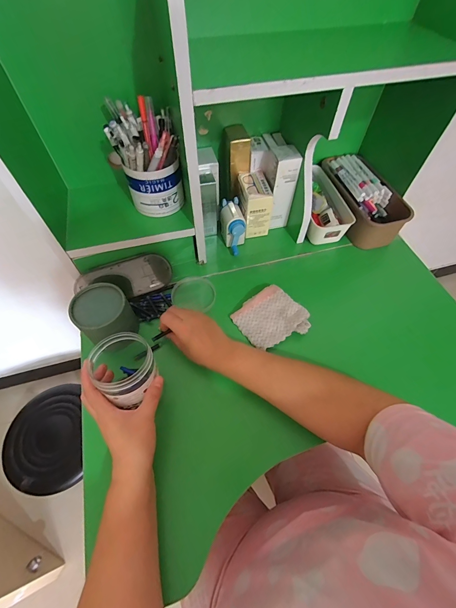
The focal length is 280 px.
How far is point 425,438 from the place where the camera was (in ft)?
0.982

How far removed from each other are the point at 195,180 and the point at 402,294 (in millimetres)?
482

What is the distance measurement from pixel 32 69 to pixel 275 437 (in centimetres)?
69.8

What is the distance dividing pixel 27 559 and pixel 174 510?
2.475 ft

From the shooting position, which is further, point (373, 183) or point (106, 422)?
point (373, 183)

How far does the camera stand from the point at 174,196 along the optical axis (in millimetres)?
498

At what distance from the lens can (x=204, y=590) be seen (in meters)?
0.424

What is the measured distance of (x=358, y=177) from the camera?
62.4 cm

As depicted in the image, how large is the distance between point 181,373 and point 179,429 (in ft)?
0.297

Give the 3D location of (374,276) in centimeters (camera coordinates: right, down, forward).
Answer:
(32.5, -6.2, 61.8)

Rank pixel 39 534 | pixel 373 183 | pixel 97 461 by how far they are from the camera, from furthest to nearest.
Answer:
pixel 39 534
pixel 373 183
pixel 97 461

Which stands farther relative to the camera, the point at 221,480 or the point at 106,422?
the point at 221,480

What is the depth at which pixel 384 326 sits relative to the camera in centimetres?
65.8

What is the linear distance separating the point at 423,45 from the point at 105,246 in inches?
24.75

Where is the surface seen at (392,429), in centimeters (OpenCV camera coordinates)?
(19.1, 14.5, 32.4)

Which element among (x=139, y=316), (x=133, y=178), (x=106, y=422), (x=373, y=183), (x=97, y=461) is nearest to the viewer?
(x=106, y=422)

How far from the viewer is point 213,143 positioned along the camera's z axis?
0.570 m

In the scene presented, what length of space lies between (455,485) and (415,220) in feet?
5.614

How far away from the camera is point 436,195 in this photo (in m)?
1.355

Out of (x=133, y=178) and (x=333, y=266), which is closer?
(x=133, y=178)

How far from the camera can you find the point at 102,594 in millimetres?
281

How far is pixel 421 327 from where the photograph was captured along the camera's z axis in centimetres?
59.1

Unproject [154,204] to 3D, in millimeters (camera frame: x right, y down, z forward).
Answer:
(-129, -175, 488)
